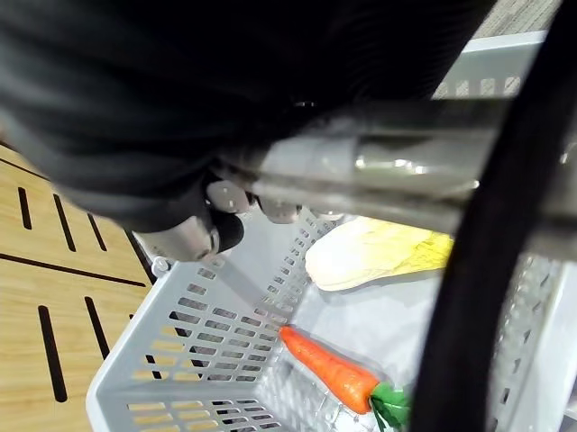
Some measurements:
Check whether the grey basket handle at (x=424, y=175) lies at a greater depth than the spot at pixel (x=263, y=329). No.
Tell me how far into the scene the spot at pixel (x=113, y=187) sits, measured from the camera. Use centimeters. Roughly 6.5 centimeters.
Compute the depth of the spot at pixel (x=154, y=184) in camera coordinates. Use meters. Roughly 0.067 meters.
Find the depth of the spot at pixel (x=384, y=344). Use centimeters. Roughly 29.9 centimeters.
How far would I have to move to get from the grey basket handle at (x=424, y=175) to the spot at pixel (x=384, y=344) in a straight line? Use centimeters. Roughly 29.5 centimeters.
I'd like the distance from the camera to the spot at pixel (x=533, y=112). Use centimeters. Roughly 4.1 centimeters.
